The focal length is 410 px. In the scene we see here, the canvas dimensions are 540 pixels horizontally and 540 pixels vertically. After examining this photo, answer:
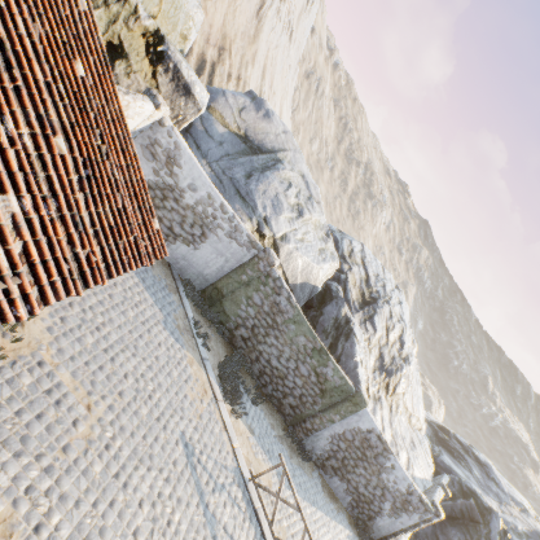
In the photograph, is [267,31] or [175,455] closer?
[175,455]

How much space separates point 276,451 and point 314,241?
8.96 meters

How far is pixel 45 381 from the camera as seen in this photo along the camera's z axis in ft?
24.6

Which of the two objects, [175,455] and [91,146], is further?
[175,455]

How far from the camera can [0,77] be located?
4.42 meters

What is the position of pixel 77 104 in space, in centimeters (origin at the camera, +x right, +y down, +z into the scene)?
(-251, -213, 570)

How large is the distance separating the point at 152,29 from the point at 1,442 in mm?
11744

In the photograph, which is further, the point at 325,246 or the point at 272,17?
the point at 272,17

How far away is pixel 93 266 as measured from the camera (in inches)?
200

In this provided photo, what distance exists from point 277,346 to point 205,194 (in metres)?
5.96

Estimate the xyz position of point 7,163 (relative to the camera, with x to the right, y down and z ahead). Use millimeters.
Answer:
(-2525, -999, 4169)

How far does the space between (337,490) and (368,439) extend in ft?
8.67

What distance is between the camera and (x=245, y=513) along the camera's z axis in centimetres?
1025

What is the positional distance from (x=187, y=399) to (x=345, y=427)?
7320mm

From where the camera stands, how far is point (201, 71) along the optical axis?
1199 inches

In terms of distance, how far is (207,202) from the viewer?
46.2 feet

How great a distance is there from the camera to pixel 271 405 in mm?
15573

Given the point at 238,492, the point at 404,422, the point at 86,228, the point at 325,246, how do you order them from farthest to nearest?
1. the point at 404,422
2. the point at 325,246
3. the point at 238,492
4. the point at 86,228

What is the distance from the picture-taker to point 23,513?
5805mm

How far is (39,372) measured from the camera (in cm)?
749

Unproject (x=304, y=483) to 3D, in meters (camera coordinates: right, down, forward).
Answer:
(1.27, 7.70, 14.22)

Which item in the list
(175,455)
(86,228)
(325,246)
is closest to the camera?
(86,228)

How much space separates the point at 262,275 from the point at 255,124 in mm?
7853
